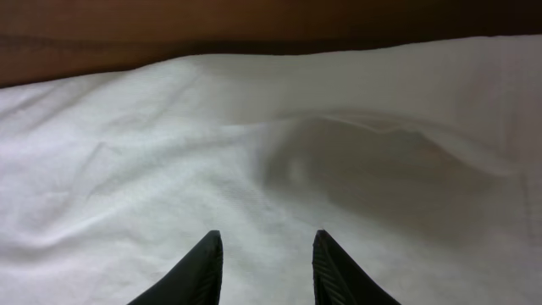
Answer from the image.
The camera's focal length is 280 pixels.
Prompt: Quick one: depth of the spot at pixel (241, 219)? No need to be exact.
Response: About 127 mm.

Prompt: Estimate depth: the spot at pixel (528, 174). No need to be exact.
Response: About 99 mm.

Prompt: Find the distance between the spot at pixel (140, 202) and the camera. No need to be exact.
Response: About 139 mm.

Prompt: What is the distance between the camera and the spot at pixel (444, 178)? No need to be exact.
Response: About 106 mm.

